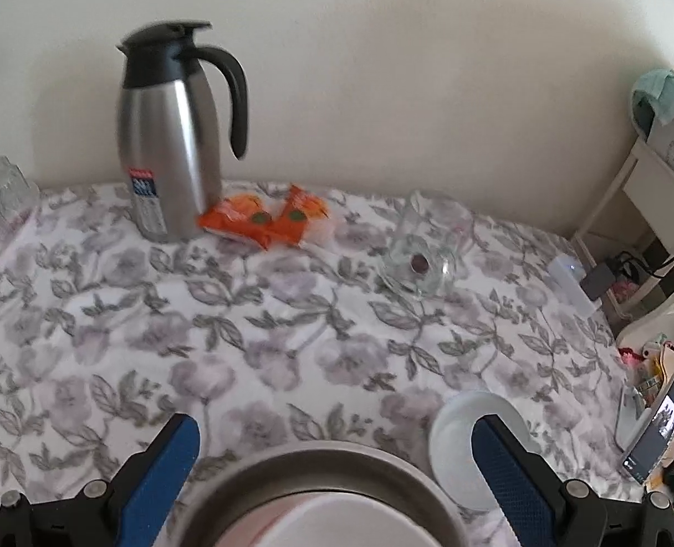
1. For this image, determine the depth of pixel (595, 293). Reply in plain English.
Around 0.436m.
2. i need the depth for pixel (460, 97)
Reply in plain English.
That's 0.446m.
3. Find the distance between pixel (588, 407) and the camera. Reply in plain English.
Its depth is about 0.349m.
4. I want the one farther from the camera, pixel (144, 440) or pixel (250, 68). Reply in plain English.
Pixel (250, 68) is further.
